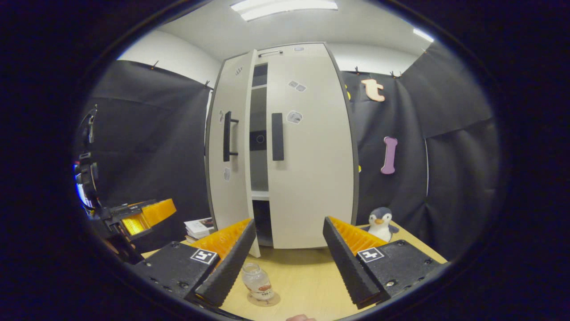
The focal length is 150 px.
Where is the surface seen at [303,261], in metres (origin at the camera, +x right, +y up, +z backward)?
(0.077, -0.485, -0.489)

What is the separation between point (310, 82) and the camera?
400 mm

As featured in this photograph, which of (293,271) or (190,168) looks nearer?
(293,271)

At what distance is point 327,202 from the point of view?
0.40m

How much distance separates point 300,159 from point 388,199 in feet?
3.09

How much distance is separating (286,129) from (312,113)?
9.9cm

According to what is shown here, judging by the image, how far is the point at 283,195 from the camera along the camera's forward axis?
1.315 ft

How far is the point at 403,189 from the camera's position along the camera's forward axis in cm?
82.0

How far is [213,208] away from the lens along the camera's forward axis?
503 millimetres

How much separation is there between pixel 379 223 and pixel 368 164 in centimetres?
52.2

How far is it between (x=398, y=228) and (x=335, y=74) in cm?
81.7

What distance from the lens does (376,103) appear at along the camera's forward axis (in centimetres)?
84.5

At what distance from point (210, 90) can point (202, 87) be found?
0.11m

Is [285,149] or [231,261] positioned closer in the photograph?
[231,261]

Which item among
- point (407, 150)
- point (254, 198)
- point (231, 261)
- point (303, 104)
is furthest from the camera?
point (407, 150)

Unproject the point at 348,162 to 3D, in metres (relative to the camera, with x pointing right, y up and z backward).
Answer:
(0.189, 0.003, -0.402)

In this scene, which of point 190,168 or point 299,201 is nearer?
point 299,201

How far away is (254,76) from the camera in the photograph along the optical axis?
0.58 m

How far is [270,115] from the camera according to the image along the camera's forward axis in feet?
1.30

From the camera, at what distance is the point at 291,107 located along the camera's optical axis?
39.8cm

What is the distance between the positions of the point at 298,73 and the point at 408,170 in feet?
3.44

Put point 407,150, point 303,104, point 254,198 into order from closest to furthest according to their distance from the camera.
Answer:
point 303,104
point 254,198
point 407,150

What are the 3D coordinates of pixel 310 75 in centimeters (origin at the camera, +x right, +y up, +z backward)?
(8.3, 34.8, -40.2)
